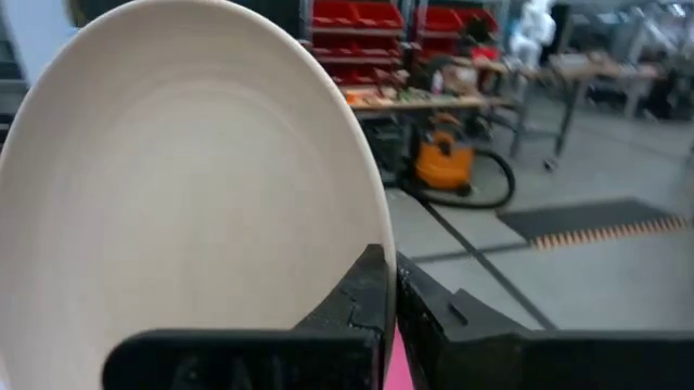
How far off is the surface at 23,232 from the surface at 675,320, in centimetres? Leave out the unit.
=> 241
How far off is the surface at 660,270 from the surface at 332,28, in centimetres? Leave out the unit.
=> 326
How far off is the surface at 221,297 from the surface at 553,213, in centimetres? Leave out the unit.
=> 286
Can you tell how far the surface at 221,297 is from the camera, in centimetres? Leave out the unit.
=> 15
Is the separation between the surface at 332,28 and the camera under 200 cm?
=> nope
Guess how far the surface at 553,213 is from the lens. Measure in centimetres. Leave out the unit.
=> 254
